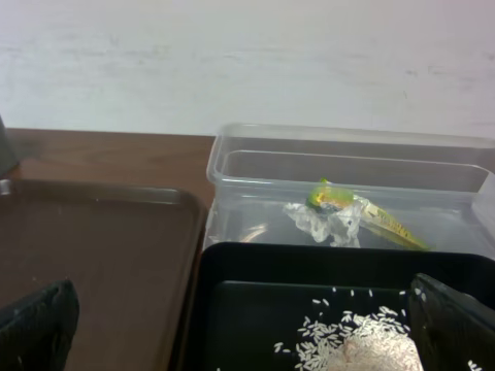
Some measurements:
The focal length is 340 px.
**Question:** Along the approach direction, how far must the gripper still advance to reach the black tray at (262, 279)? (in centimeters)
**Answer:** 17.9 cm

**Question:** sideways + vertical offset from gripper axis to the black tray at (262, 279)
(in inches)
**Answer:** Right: 1.0 in / down: 5.6 in

